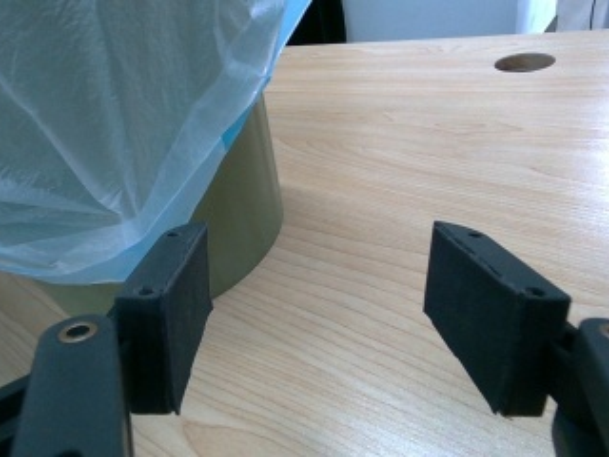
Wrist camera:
closest between the spot at pixel (40, 103) and the spot at pixel (143, 402):
the spot at pixel (143, 402)
closest between the spot at pixel (415, 425) and the spot at pixel (181, 372):
the spot at pixel (181, 372)
closest between the spot at pixel (227, 200) and the spot at pixel (396, 433):
the spot at pixel (396, 433)
3D distance between the spot at pixel (396, 433) and the spot at pixel (415, 425):
8 mm
depth to the spot at pixel (537, 395):
78 mm
distance the spot at pixel (143, 402) to the spot at pixel (40, 103):
111 mm
